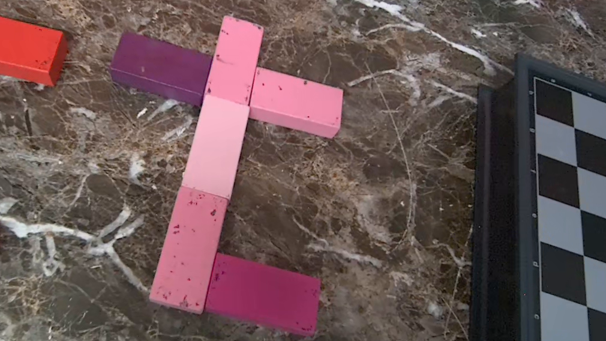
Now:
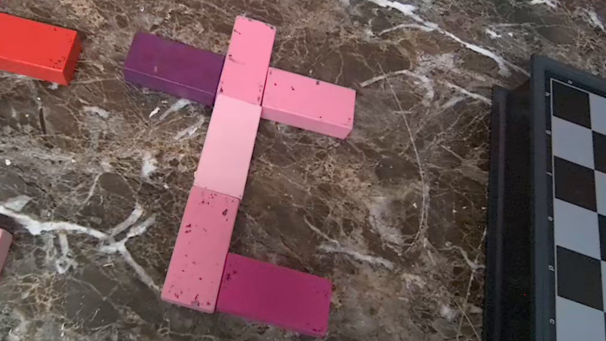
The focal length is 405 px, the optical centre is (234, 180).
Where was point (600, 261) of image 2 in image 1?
[583, 257]
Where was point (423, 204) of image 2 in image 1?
[410, 202]
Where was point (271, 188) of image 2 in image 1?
[260, 187]
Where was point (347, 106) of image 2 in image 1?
[334, 106]
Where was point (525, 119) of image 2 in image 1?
[510, 117]
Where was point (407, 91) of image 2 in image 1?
[394, 90]
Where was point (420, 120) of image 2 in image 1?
[407, 119]
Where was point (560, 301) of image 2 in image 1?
[545, 296]
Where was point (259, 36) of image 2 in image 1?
[247, 37]
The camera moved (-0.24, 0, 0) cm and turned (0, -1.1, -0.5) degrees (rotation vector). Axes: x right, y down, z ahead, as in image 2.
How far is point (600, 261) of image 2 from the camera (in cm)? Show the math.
Match in image 1: (583, 257)
Lens distortion: small
Without the rotation = (583, 257) rotated by (0, 1.1, 0.5) degrees = (596, 261)
Disparity in x = 596 - 600 = -4 px, too small to triangulate
Estimated depth ≈ 22.9 cm
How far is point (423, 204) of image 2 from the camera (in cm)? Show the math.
Match in image 1: (410, 202)
Lens distortion: small
Without the rotation = (410, 202) rotated by (0, 1.1, 0.5) degrees = (419, 204)
Disparity in x = 419 - 423 = -4 px, too small to triangulate
Estimated depth ≈ 26.6 cm
